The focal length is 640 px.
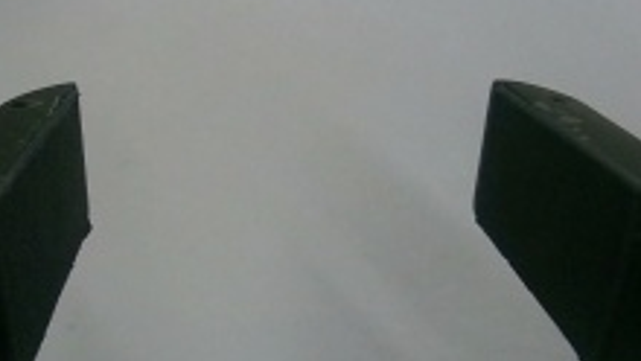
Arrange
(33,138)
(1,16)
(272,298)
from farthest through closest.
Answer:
(1,16)
(272,298)
(33,138)

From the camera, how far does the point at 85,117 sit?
9.45 inches

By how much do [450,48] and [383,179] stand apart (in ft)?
0.19

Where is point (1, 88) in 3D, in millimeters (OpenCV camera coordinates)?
(-138, -40, 258)

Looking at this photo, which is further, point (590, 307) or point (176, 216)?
point (176, 216)

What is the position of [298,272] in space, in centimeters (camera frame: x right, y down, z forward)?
(-0.7, 2.7, 19.0)

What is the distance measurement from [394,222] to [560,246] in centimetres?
10.5

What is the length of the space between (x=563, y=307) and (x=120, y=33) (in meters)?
0.23

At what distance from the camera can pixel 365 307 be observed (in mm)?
181

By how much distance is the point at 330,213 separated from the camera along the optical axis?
0.20 metres

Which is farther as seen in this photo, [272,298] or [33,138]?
[272,298]

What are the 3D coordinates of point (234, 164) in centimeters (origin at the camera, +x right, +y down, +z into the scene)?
(-3.0, -0.6, 21.5)

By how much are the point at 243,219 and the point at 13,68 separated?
142mm

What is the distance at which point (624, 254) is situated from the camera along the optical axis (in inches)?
3.01

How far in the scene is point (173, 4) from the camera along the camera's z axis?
0.877 ft

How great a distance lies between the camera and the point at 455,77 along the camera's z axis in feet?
0.72

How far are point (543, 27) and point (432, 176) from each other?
0.07 meters

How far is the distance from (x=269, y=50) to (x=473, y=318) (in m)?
0.12

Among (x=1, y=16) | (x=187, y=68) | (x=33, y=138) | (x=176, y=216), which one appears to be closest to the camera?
(x=33, y=138)

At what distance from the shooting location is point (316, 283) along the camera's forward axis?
0.614 ft

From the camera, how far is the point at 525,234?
0.10 metres

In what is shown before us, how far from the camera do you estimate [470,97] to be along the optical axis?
213mm
